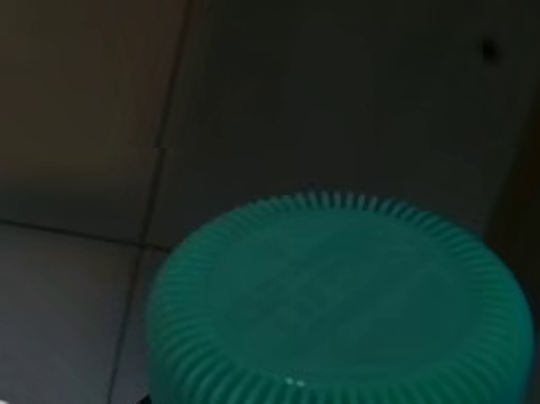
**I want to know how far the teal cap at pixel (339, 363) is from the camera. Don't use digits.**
six centimetres

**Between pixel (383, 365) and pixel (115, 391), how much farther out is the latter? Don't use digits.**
forty-seven centimetres

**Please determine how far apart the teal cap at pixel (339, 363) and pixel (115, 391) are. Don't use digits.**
fifty centimetres

